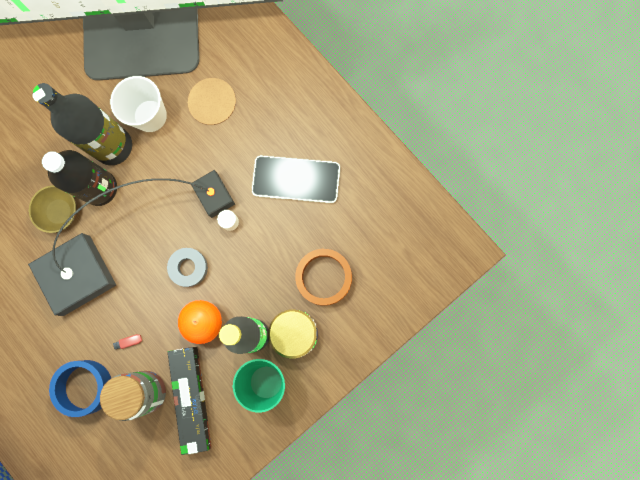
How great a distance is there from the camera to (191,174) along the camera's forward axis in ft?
4.477

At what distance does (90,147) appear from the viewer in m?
1.249

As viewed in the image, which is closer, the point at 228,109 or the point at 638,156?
the point at 228,109

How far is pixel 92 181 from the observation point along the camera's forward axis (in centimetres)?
125.3

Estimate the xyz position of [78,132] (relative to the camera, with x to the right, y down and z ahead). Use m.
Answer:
(-0.386, -0.172, 1.182)

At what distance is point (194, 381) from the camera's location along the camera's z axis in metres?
1.278

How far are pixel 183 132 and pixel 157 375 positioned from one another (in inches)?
17.59

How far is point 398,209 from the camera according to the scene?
52.45 inches

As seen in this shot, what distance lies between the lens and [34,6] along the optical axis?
125.9 centimetres

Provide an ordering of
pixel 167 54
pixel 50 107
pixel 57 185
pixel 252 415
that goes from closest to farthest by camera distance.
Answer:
1. pixel 50 107
2. pixel 57 185
3. pixel 252 415
4. pixel 167 54

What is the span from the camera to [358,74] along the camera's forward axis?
224.2cm

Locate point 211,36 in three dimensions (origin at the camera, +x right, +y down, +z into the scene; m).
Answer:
(-0.205, -0.385, 1.398)

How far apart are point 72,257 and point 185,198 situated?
0.225m

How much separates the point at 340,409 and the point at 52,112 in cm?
128.5

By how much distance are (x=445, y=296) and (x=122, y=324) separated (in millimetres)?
582

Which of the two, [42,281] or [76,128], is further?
[42,281]

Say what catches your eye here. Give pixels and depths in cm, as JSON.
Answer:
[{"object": "bowl", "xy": [51, 209], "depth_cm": 136.8}]

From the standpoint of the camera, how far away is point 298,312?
1.284 meters
